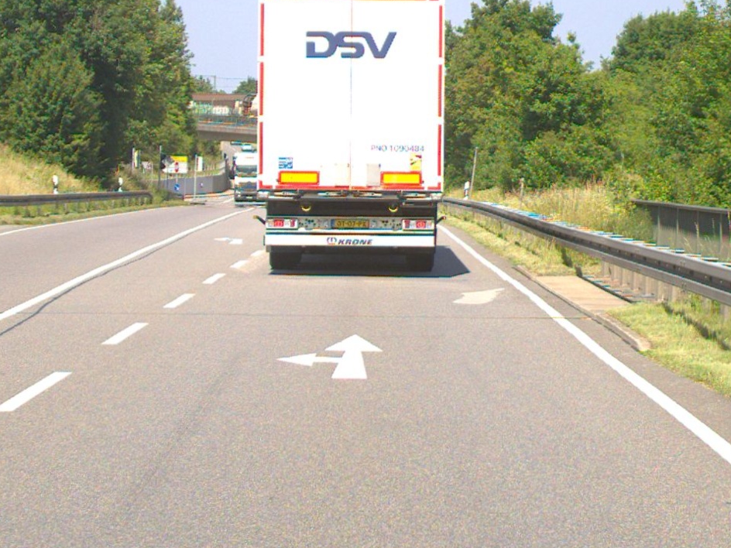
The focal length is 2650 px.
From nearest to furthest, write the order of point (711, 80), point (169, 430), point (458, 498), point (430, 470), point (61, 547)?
point (61, 547), point (458, 498), point (430, 470), point (169, 430), point (711, 80)

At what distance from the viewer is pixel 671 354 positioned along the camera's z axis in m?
21.4

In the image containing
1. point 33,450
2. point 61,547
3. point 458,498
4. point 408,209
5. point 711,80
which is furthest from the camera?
point 711,80

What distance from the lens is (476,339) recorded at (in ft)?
75.9

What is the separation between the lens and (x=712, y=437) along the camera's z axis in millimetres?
14776

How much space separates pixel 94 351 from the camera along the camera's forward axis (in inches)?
824

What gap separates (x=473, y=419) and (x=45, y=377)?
13.2ft

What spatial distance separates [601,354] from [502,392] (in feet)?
11.9

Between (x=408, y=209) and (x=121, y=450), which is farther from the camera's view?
(x=408, y=209)

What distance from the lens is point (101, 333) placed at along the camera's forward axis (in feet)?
76.0

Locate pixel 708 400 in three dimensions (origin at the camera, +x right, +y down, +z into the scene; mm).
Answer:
(2229, 816, 17242)

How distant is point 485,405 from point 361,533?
591 centimetres

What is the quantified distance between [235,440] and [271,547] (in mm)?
4093

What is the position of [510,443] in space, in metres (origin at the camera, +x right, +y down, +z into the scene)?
(0.80, 0.92, 14.53)

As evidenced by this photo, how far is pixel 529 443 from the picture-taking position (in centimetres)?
1448

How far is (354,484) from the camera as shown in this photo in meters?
12.4

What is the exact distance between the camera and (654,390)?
1790 centimetres

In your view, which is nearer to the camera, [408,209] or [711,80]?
[408,209]

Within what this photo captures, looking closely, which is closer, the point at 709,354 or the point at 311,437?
the point at 311,437

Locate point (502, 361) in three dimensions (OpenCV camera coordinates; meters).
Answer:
(1.07, 0.68, 20.56)

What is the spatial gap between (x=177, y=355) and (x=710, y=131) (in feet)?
125

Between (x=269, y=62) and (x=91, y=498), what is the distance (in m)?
24.2

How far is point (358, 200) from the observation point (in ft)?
128
